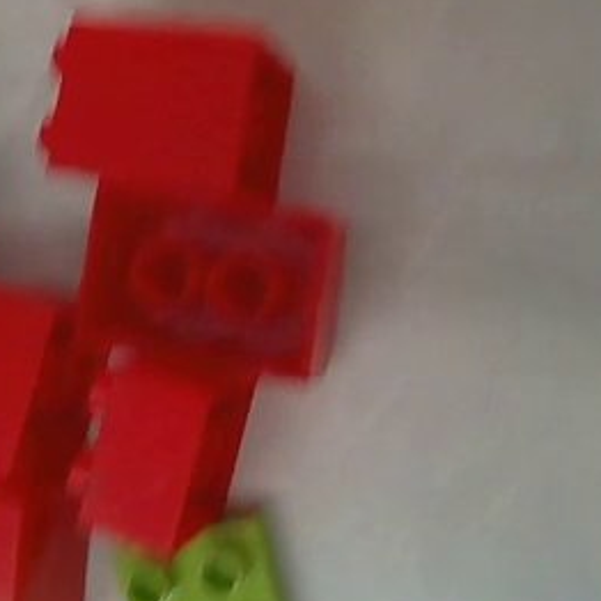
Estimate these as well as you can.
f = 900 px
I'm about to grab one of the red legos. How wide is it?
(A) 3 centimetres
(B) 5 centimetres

A

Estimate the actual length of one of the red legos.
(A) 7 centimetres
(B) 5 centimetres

B

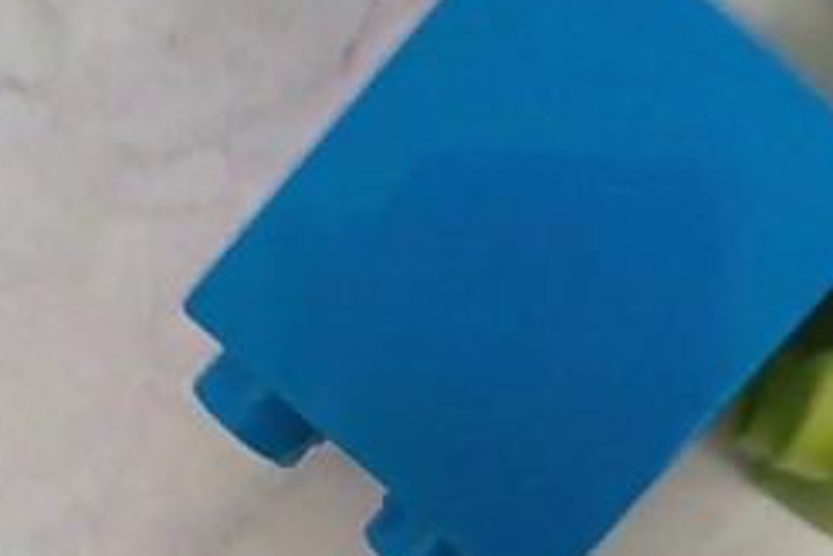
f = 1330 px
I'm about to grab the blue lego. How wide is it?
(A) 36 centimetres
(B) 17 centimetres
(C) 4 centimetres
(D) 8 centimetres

C

